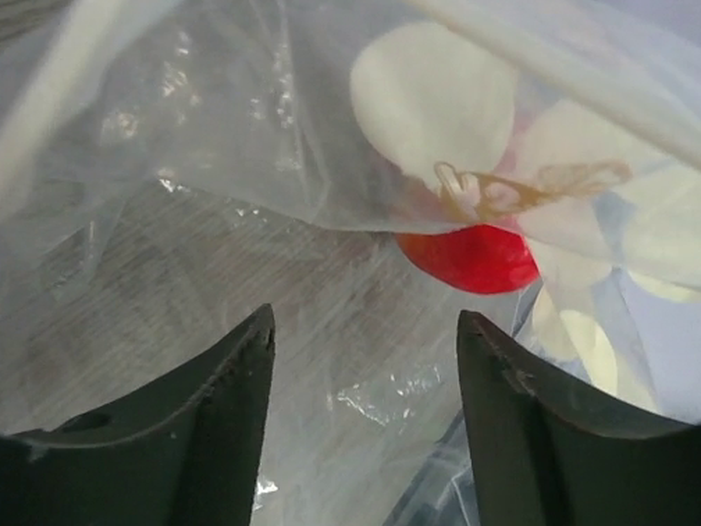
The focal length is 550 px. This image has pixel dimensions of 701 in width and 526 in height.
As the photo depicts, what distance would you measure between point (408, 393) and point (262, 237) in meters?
0.135

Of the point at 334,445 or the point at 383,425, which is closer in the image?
the point at 334,445

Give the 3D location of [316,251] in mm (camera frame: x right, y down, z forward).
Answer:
(-13, -5, 212)

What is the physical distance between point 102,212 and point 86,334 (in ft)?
0.108

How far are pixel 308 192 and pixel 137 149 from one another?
2.66 inches

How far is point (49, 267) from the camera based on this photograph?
13.9 cm

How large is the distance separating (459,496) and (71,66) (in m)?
0.324

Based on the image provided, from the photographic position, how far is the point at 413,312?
0.273 metres

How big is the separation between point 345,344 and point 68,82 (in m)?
0.144

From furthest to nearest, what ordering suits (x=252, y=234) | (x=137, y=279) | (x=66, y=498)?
(x=252, y=234) → (x=137, y=279) → (x=66, y=498)

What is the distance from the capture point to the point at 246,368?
11.5 cm

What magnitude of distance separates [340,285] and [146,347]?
0.277 ft

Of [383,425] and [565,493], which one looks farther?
[383,425]

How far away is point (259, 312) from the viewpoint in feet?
0.468

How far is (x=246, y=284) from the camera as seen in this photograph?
189 millimetres

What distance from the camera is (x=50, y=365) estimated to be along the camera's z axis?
0.144 meters

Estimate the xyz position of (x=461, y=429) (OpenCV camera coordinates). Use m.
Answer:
(0.070, 0.105, 0.343)

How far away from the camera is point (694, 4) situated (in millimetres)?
384

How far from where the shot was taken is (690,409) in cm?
59.9

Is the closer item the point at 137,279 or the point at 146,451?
the point at 146,451

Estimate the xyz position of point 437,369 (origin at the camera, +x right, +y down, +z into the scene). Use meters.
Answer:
(0.049, 0.059, 0.304)

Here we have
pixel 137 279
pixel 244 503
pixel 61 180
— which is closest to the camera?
pixel 244 503

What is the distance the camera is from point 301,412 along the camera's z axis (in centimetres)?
22.1
